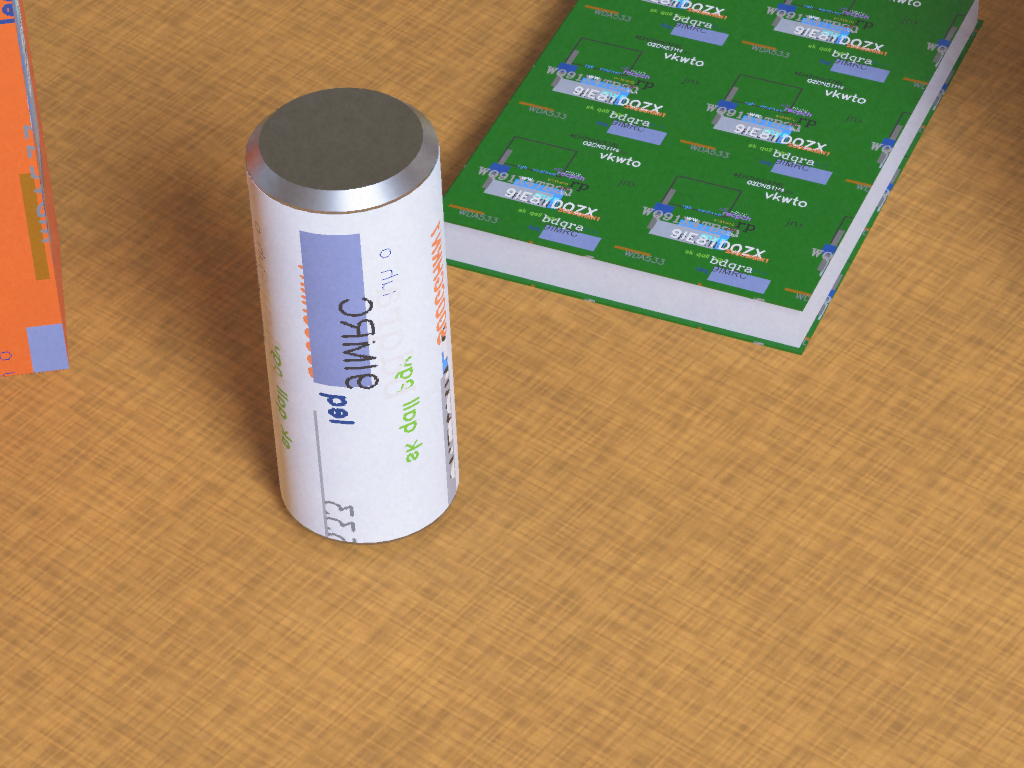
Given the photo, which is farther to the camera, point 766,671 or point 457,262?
point 457,262

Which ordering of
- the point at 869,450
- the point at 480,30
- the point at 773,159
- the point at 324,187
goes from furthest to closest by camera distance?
the point at 480,30 > the point at 773,159 > the point at 869,450 > the point at 324,187

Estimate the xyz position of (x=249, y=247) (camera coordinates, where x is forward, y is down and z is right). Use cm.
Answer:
(116.0, -4.4, -8.4)

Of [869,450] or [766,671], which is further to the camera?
[869,450]

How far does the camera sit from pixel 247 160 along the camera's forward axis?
3.230ft

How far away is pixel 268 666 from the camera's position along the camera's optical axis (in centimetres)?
102.4

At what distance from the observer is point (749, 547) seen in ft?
3.452

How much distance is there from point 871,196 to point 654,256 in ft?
0.263

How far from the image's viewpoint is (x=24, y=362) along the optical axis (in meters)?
1.115

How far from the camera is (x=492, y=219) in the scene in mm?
1137

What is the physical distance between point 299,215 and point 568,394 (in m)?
0.159

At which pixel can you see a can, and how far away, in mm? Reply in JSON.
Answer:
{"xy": [355, 313], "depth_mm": 992}

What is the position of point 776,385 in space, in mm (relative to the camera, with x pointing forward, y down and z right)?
(1103, 0, 81)

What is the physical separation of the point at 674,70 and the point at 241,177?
0.481 ft

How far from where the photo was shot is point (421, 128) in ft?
3.237

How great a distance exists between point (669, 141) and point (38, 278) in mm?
211

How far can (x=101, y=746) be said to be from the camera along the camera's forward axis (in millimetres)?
1003

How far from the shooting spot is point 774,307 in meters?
1.107
